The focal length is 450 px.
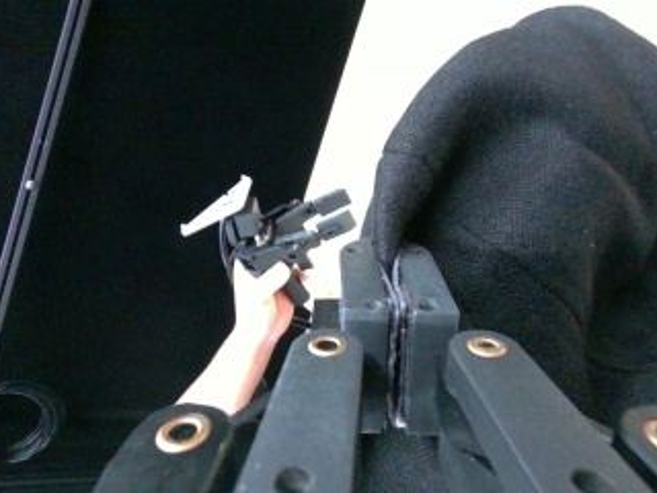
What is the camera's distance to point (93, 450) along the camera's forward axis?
1.317 meters

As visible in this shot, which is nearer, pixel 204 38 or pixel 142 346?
pixel 204 38

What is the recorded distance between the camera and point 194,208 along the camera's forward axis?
4.307 ft

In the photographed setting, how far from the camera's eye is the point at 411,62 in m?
0.549

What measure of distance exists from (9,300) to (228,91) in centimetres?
77.5

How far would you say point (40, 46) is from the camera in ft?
3.417

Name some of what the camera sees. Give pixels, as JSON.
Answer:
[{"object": "black hat", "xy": [565, 237]}]

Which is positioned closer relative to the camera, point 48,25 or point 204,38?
point 48,25

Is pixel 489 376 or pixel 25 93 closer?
pixel 489 376

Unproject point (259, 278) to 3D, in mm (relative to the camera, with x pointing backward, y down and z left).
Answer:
(-491, 35, 75)

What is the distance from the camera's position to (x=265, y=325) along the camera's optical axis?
1.688ft

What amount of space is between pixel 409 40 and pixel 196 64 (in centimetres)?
82.5

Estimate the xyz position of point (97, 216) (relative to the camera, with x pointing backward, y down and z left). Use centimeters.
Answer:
(-120.8, -8.0, 61.6)

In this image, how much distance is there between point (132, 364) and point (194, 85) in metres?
0.841

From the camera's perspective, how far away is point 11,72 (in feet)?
3.387

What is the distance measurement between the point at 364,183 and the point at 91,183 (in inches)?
35.31

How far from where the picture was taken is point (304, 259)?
0.474 m

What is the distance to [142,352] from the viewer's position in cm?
136.8
